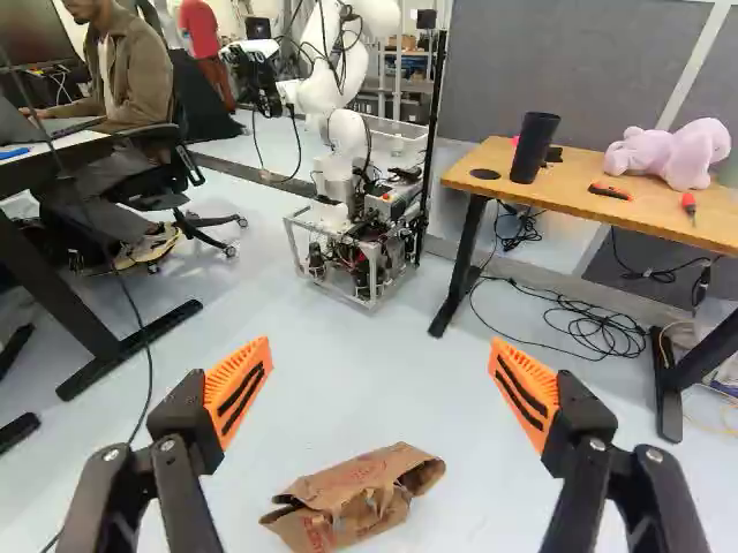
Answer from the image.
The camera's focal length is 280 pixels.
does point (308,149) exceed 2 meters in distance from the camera Yep.
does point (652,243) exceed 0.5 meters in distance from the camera Yep.
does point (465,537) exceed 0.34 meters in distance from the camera Yep.
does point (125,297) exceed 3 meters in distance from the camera Nope.
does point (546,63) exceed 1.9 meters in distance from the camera Nope.
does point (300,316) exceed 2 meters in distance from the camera Nope.
